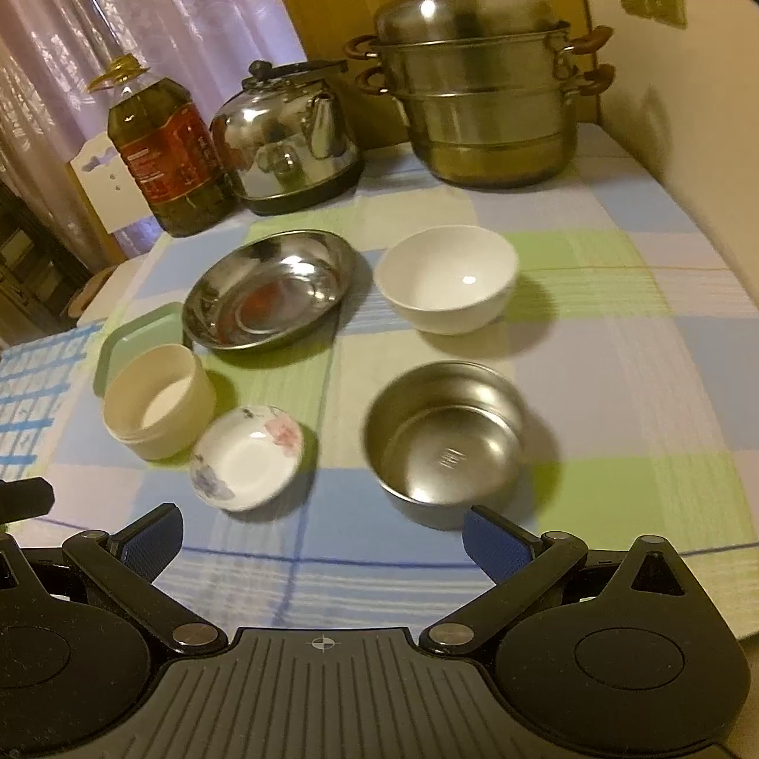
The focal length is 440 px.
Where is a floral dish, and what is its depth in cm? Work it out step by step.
Location: (250, 454)
Edges: (209, 504), (286, 412)
Size in pixels = √((286 − 209)² + (504 − 412)²) = 120 px
Actual size ≈ 10.3 cm
Depth = focal length × actual size ÷ size in pixels = 440 × 10.3 ÷ 120 = 37.8 cm
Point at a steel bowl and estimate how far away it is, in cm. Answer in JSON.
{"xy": [445, 434], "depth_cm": 32.6}
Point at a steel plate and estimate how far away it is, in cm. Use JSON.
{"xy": [269, 288], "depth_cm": 51.8}
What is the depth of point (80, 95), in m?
1.28
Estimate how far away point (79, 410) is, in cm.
51.2
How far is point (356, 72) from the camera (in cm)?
55.8
